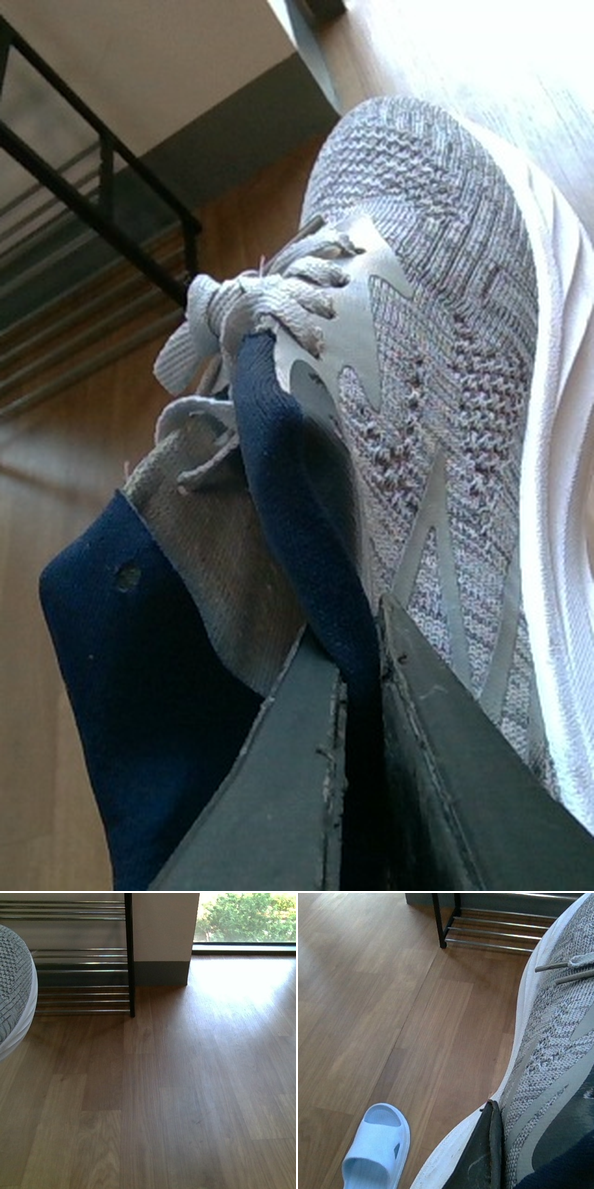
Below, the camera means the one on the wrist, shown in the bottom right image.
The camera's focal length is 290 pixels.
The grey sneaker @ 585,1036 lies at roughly 8.2cm from the camera.
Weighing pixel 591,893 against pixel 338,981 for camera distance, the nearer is pixel 591,893.
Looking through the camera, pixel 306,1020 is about 75.5cm away.
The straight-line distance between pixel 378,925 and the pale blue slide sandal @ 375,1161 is 74.4cm.
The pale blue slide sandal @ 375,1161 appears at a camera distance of 50.0cm.
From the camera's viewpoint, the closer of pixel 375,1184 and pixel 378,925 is pixel 375,1184.
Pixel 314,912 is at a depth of 105.8cm.
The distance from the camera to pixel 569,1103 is 6.6cm.
